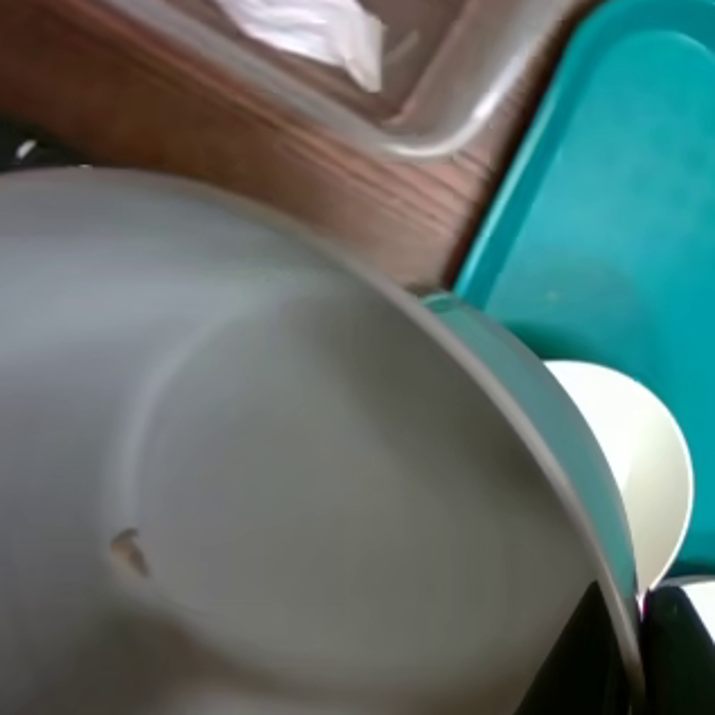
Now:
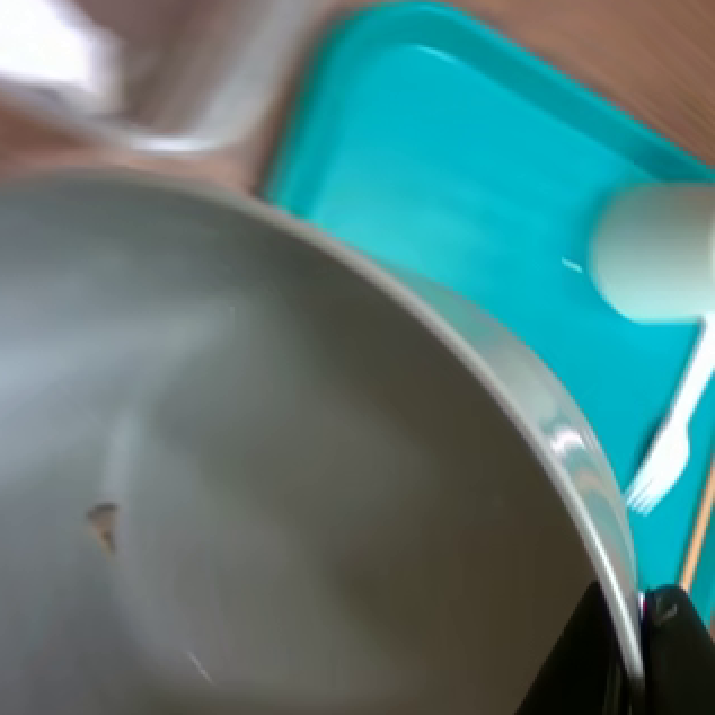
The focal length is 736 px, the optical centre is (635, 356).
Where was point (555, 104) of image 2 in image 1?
out of view
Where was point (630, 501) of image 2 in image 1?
out of view
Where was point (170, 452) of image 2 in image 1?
[361, 499]
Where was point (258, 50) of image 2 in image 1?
[510, 32]
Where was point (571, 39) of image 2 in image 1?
out of view
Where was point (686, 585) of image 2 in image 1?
out of view
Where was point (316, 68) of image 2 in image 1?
[562, 53]
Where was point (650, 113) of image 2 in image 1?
out of view
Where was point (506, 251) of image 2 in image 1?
out of view
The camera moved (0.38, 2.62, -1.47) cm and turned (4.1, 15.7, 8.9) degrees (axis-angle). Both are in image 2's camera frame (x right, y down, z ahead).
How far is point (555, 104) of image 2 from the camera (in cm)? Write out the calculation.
Match in image 1: out of view, so can't triangulate
Depth ≈ 34.3 cm
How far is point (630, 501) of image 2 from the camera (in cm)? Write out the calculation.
Match in image 1: out of view, so can't triangulate
Depth ≈ 40.8 cm
